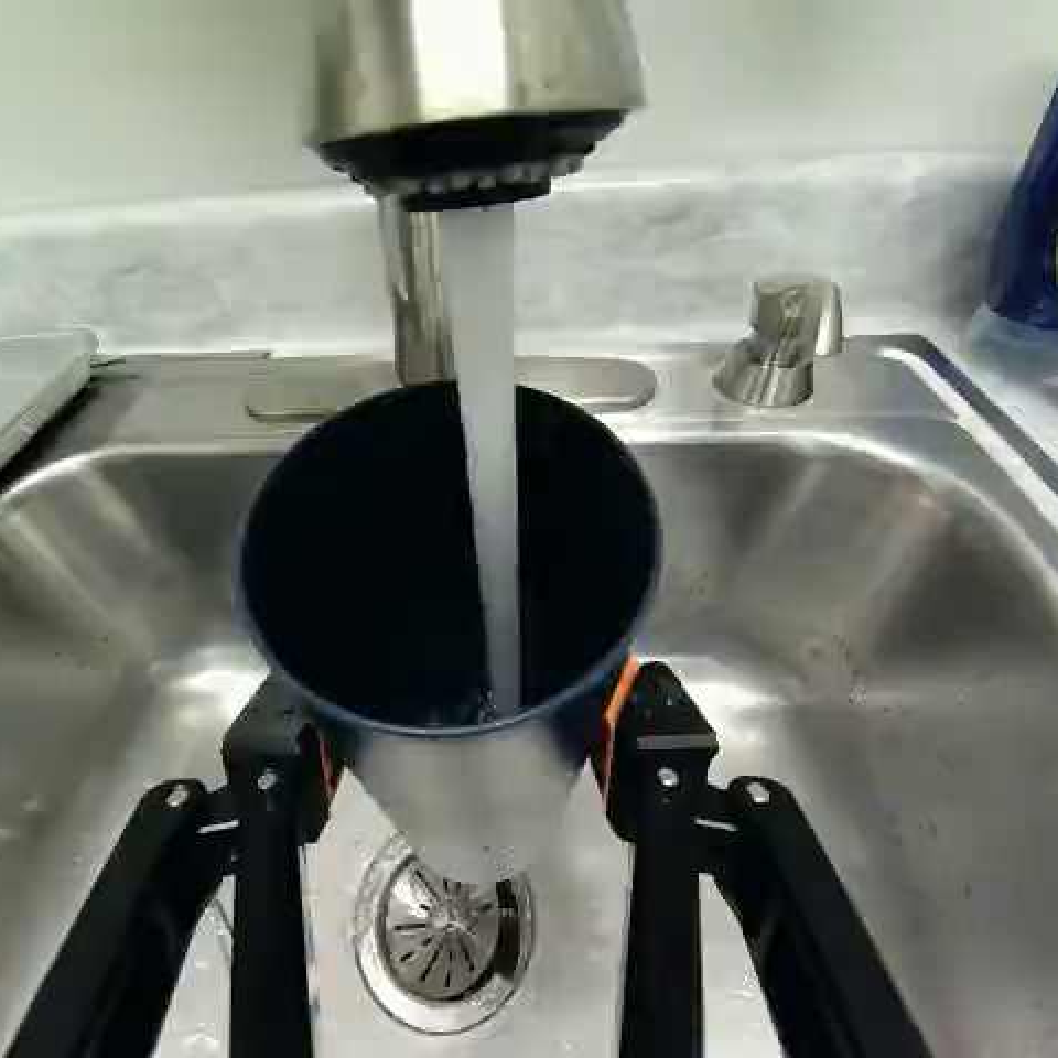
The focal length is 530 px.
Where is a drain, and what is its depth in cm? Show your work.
Pixel: (439, 946)
Endpoints: (356, 916), (523, 972)
Size in pixels = sqrt((523 - 356)^2 + (972 - 916)^2) = 176 px
Actual size ≈ 11.1 cm
Depth = focal length * actual size / size in pixels = 530 * 11.1 / 176 = 33.4 cm
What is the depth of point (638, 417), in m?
0.312
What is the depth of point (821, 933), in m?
0.090
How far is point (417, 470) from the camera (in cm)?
14.6
